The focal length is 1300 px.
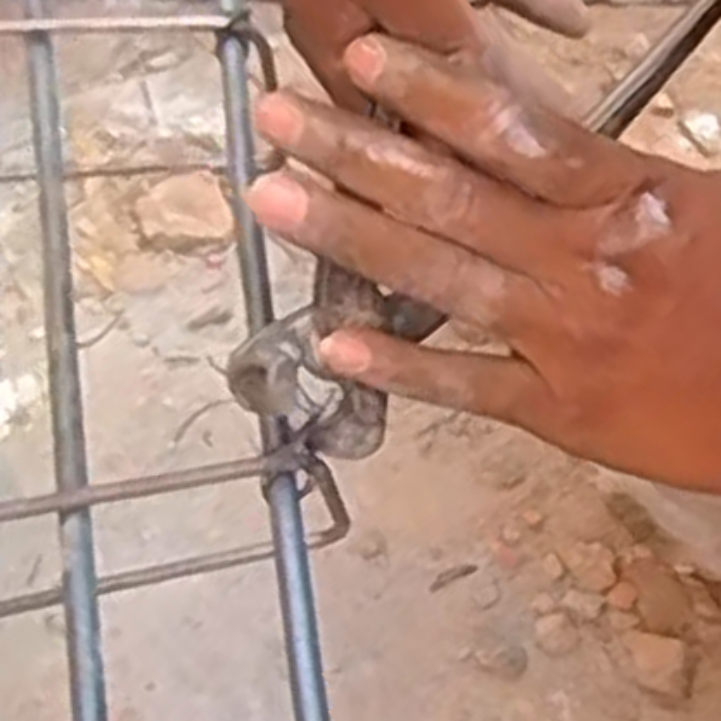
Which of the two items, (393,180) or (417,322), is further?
(417,322)

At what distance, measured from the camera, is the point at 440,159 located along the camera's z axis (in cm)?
32.1

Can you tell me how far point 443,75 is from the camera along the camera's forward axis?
31.9cm

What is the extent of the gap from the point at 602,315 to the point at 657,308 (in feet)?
0.047

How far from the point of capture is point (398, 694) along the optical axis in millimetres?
539

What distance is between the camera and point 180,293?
2.222 feet

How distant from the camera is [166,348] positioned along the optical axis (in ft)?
2.151

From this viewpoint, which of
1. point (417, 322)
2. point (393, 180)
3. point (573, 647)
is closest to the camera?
point (393, 180)

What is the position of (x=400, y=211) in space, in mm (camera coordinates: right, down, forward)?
(10, -36, 326)

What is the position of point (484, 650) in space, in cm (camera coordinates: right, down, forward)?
(5.3, 12.4, 54.8)

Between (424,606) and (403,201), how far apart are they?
0.284m

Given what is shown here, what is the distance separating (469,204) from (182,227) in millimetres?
398

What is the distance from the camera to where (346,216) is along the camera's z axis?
33.0 cm

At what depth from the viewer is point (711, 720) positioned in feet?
1.724

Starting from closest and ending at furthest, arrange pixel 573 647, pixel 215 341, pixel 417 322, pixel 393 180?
pixel 393 180
pixel 417 322
pixel 573 647
pixel 215 341

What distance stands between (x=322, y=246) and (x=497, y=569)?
28.1cm

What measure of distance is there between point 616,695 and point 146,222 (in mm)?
344

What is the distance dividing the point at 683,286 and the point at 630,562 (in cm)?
27.4

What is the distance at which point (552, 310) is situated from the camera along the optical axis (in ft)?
1.075

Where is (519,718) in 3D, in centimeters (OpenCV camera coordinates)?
(6.6, 14.9, 52.8)

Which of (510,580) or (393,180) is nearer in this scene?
(393,180)

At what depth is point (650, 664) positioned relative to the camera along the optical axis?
534 mm

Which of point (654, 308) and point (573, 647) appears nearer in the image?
point (654, 308)
